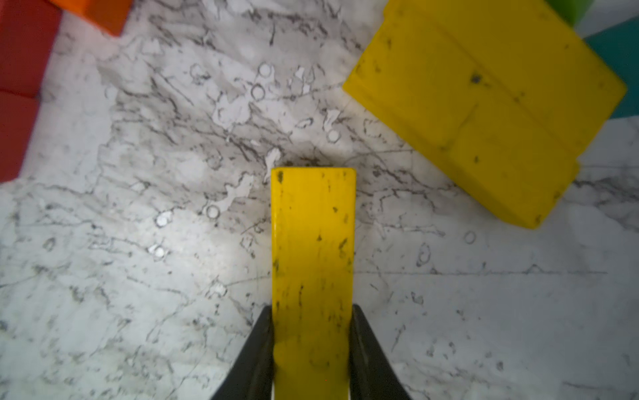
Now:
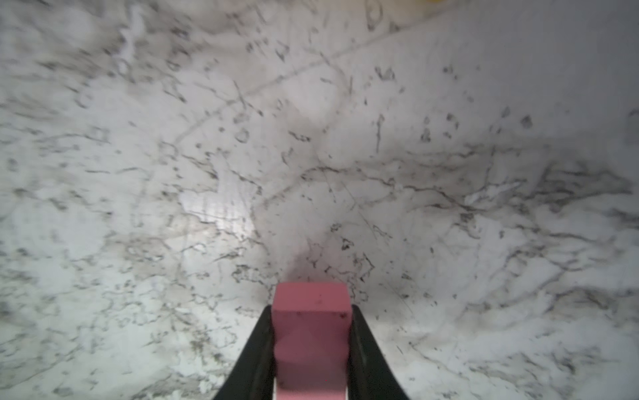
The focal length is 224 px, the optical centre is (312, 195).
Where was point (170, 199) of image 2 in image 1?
[196, 328]
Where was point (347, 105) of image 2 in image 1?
[382, 309]
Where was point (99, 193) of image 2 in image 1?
[125, 299]
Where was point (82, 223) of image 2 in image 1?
[89, 319]
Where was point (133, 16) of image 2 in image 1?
[242, 180]
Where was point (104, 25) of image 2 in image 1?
[212, 175]
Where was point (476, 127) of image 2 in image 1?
[468, 358]
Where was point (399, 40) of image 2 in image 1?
[435, 279]
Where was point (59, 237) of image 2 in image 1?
[52, 324]
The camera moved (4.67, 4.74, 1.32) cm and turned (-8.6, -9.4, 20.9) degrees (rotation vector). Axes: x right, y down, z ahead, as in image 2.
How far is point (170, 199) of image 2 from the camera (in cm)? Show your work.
Same point in image 1: (196, 328)
Lens distortion: small, but non-square pixels can throw off triangulation
Depth by eye ≈ 9.5 cm
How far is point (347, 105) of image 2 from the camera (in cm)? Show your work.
Same point in image 1: (382, 309)
Lens distortion: small, but non-square pixels can throw off triangulation
Depth by eye ≈ 8.5 cm
